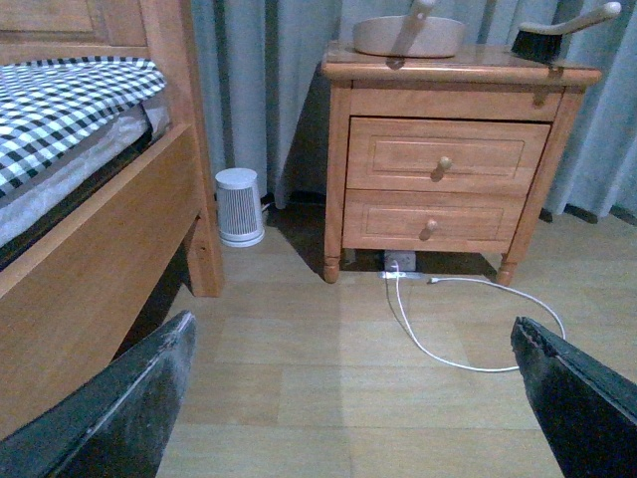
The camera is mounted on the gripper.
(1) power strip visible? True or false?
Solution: True.
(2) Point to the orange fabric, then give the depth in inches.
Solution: I'd need a view that shows the orange fabric, and this one doesn't.
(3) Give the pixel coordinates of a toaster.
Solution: I'd need a view that shows the toaster, and this one doesn't.
